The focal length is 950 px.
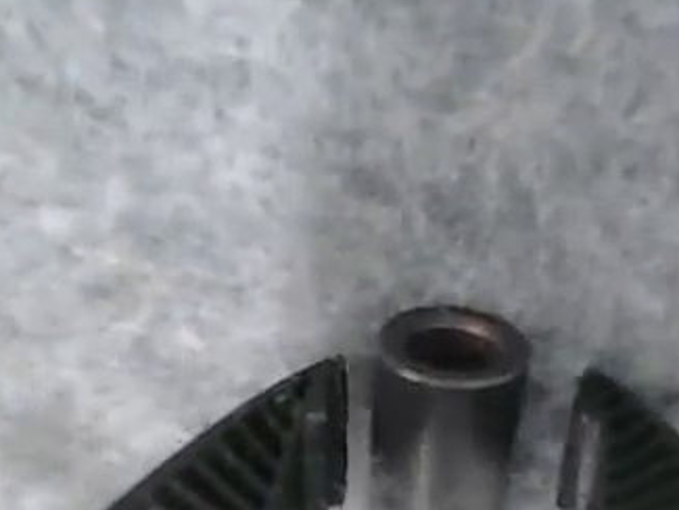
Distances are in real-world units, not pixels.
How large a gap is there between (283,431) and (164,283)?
25 mm

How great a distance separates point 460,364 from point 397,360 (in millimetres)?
12

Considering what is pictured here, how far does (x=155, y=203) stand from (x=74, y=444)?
3.9 centimetres

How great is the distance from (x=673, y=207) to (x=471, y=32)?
0.03 m

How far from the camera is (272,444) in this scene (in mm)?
112

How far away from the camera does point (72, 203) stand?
0.12 m

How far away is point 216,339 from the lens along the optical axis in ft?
0.41

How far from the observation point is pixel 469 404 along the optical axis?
0.347 ft

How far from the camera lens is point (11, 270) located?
0.12 metres

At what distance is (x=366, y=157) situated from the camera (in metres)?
0.11

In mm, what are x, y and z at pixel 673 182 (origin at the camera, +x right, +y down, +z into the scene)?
(39, -9, 109)

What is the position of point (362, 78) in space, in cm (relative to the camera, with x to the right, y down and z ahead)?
(0.3, -2.0, 10.8)

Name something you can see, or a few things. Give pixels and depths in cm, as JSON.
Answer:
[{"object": "upright black sleeve", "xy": [446, 454], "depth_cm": 10.9}]

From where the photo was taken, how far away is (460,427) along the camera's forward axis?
0.11 meters

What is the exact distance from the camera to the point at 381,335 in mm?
115
